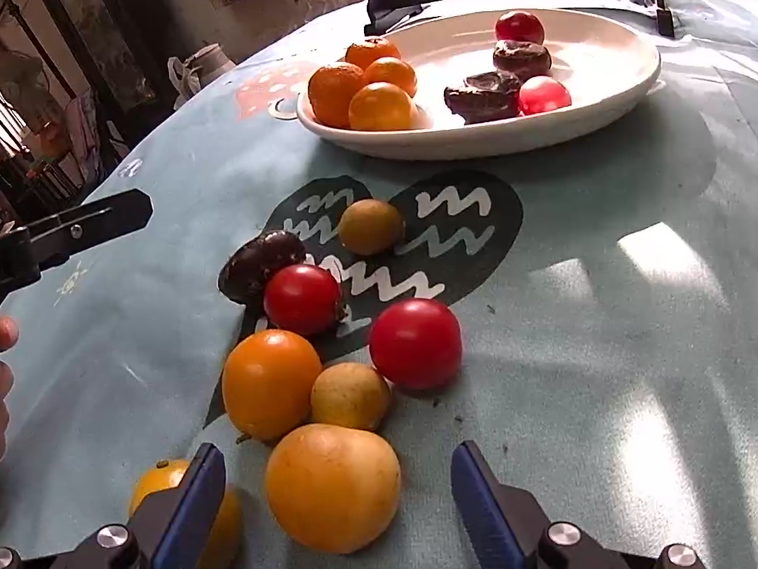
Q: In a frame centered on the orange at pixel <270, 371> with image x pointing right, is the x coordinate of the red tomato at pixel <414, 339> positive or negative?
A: Positive.
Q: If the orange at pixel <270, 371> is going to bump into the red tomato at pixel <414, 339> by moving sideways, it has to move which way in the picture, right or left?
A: Right.
